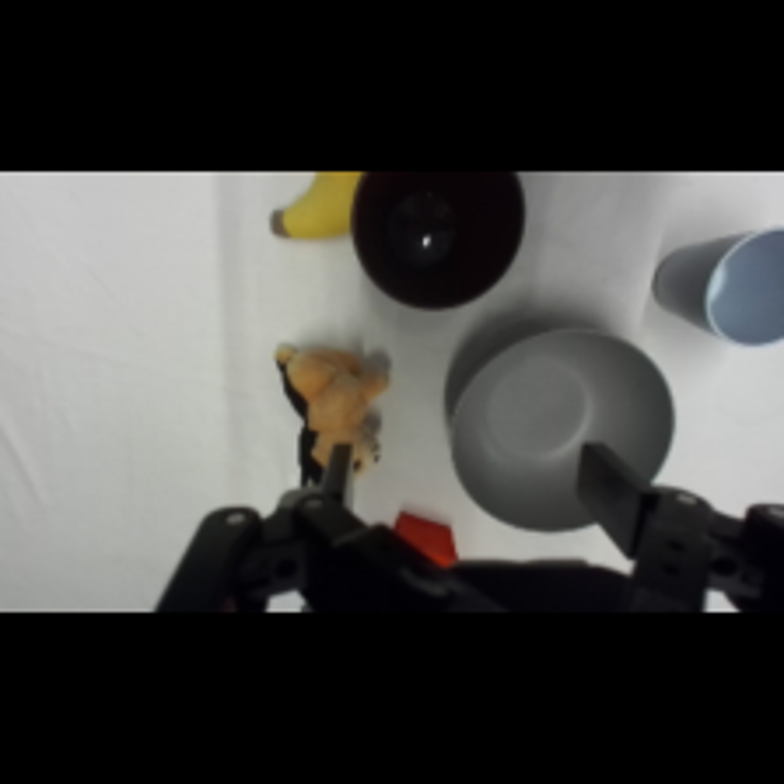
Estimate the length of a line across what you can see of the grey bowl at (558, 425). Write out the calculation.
True size ≈ 17.7 cm
Opposite edges: (468, 493), (649, 362)
Size in the image = √((649 − 468)² + (493 − 362)²) = 223 px
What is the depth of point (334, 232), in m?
0.339
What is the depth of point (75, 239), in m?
0.361
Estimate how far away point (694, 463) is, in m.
0.417
